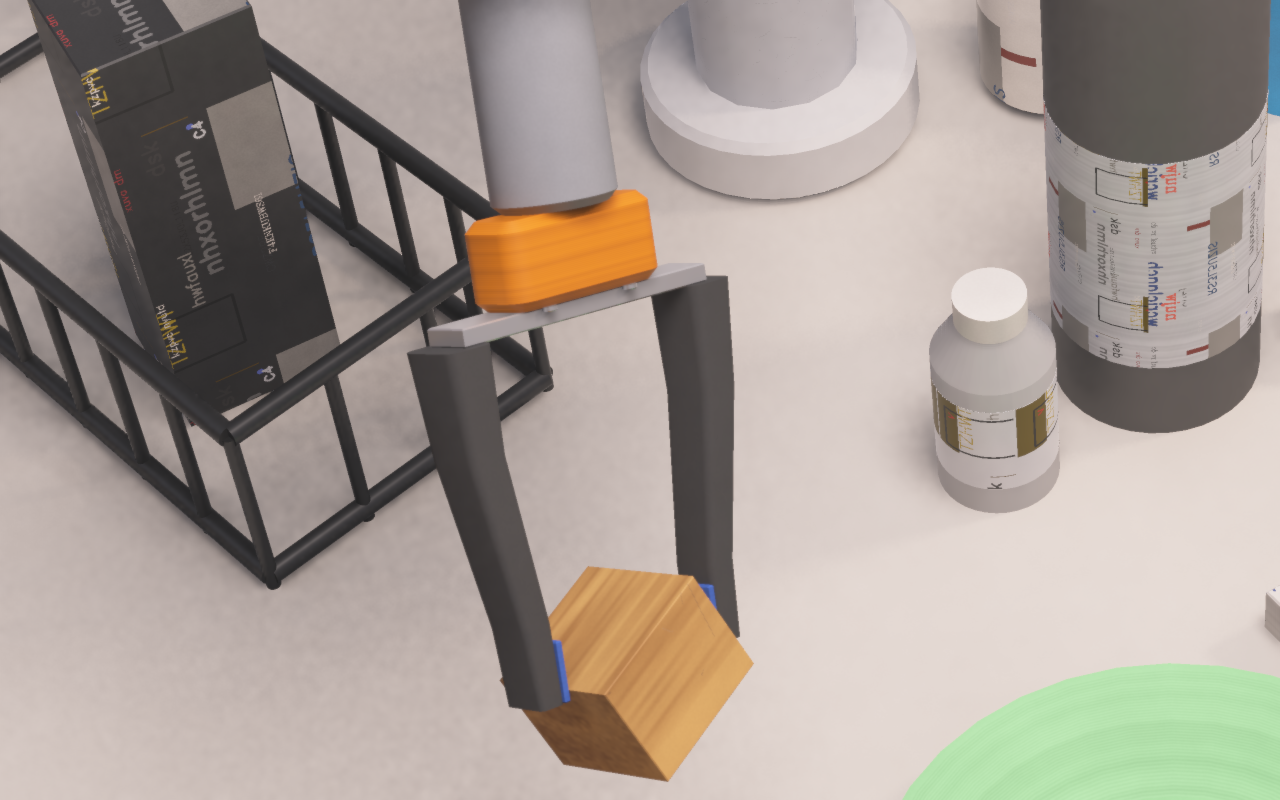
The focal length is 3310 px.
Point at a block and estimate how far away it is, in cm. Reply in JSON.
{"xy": [638, 672], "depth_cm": 103.1}
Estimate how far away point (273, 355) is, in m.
1.455
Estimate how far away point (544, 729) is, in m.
1.067
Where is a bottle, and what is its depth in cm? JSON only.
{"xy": [994, 396], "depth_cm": 132.0}
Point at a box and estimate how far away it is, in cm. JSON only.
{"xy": [192, 187], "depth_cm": 137.2}
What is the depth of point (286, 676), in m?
1.357
